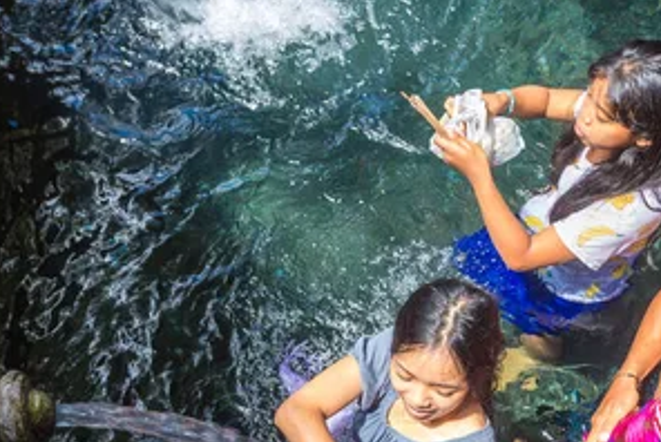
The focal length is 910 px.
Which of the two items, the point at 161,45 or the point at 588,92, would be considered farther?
the point at 161,45

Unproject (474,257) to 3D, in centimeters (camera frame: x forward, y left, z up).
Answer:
(383, -59, -16)

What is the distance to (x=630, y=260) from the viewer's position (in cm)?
344

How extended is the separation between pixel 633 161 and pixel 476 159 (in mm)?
511

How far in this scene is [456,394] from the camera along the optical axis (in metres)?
2.61

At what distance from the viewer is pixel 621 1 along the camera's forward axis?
5.69 meters

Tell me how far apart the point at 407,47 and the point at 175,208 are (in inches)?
66.5

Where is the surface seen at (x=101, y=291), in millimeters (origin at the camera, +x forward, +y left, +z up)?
(4261, 1088, -333)

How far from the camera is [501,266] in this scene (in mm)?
3741

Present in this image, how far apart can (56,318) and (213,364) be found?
0.79 metres

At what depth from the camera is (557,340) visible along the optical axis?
3.96m

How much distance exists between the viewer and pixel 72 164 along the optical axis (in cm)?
469

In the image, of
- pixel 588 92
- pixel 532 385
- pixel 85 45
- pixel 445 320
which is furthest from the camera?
pixel 85 45

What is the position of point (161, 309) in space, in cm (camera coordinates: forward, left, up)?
(422, 79, -41)

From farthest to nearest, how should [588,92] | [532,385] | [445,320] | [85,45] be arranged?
[85,45] → [532,385] → [588,92] → [445,320]

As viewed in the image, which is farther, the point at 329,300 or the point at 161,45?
the point at 161,45

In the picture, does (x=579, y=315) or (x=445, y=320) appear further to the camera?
(x=579, y=315)

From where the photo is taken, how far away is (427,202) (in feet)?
15.5

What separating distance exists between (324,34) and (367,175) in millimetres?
968

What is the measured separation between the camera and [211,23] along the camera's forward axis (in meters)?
5.29

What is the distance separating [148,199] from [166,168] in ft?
0.69

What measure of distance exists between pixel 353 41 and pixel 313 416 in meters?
2.91

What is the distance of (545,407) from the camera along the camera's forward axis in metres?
4.03
